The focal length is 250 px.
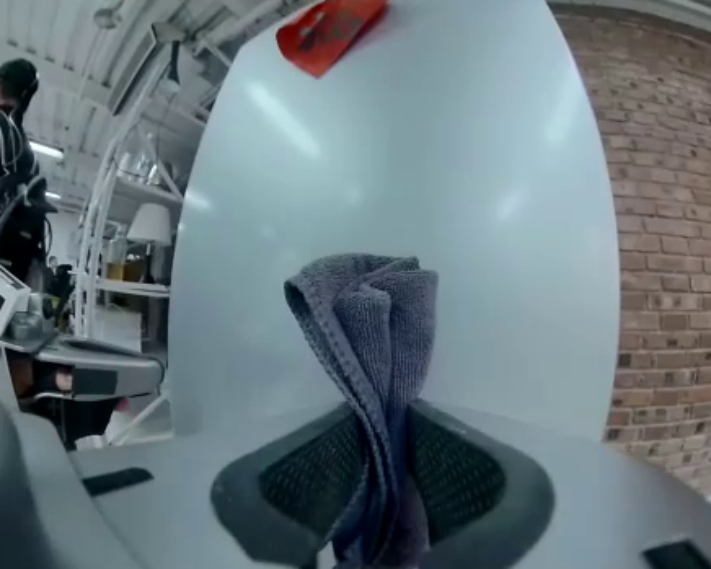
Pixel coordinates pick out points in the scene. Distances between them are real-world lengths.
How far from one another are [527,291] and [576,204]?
57 millimetres

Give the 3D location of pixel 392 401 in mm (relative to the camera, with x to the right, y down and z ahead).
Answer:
(15, 50, 99)

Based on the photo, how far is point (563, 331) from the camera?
0.10m

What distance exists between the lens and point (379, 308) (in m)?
0.10

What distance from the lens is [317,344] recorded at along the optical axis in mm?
104

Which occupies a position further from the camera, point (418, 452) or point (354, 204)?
point (354, 204)

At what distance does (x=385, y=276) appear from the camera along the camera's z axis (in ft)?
0.36

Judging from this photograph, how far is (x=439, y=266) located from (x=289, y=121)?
0.18 m

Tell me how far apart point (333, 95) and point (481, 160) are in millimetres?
134

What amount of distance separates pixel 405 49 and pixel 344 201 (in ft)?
0.45

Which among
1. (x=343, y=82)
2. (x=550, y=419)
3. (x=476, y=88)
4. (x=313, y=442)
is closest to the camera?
(x=313, y=442)

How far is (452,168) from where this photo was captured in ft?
0.42

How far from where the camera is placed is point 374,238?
148mm

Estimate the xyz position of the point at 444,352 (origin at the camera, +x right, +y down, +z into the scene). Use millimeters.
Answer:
(47, 37, 125)

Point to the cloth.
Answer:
[370,364]

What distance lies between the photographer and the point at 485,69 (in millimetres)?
122

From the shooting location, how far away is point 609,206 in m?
0.09

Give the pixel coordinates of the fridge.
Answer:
(406, 185)

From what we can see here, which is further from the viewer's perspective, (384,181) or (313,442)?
(384,181)
